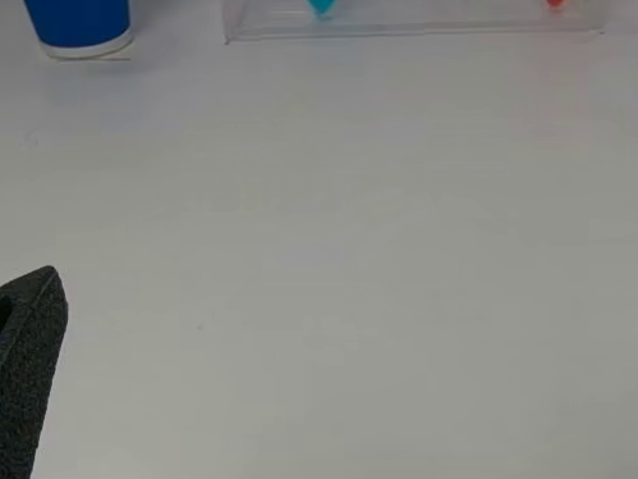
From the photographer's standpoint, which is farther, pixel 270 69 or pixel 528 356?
pixel 270 69

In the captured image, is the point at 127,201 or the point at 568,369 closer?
the point at 568,369

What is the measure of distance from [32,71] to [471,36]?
0.277 metres

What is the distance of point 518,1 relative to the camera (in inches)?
21.54

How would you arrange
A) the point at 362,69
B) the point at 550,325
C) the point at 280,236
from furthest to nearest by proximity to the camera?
1. the point at 362,69
2. the point at 280,236
3. the point at 550,325

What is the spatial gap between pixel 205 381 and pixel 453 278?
11.2 cm

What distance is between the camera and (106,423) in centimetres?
29.1

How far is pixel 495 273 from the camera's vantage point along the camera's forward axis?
1.135 ft

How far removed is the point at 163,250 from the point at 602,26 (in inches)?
13.31

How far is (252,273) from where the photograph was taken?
0.355m

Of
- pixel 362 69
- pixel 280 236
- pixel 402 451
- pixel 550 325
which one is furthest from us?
pixel 362 69

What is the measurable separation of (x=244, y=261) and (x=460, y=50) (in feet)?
0.777

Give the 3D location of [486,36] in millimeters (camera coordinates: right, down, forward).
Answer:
(107, -128, 538)

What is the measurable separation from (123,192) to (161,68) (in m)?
0.138

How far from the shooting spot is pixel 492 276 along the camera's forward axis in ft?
1.130

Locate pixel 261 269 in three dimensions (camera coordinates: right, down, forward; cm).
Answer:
(-2.5, 1.4, 35.6)

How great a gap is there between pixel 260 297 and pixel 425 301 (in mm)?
68

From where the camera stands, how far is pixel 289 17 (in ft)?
1.847

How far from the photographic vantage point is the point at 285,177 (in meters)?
0.414

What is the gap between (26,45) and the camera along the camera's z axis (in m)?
0.560

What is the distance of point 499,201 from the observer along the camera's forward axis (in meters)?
0.388

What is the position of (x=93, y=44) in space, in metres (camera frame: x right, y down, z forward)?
(-0.141, -0.121, 0.534)

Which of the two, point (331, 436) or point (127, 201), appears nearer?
point (331, 436)
